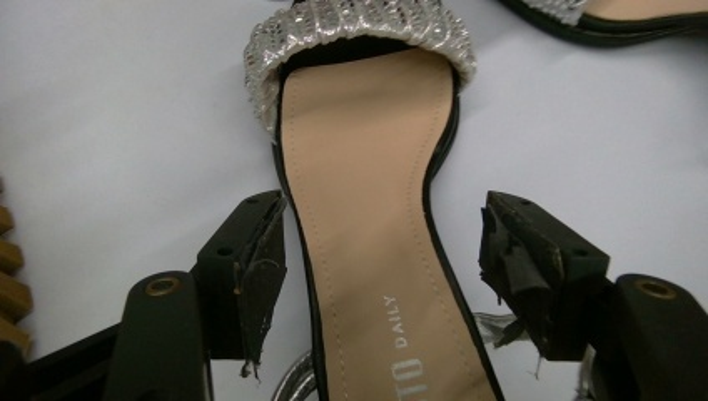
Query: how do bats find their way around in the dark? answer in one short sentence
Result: most bats use echolocation, making calls and listening for the echoes.
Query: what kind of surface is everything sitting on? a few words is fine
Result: a plain white surface
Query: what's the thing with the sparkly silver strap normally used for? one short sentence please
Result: it's a sandal, worn on the foot for walking or dressing up.
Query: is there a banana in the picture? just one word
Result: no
Query: Pixel (376, 154) — depth? Answer in a sentence.
Result: I'd estimate 15.2 centimeters.
Query: Which one's further back, the tan insole at (368, 251) or pixel (164, 94)? Answer in a sentence.
Result: I'd go with pixel (164, 94).
Query: Is it pixel (49, 149) or pixel (324, 258) that's farther from the camera? Answer in a sentence.
Result: Pixel (49, 149) is more distant.
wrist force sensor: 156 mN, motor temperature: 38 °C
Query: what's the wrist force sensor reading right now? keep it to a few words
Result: 156 mN
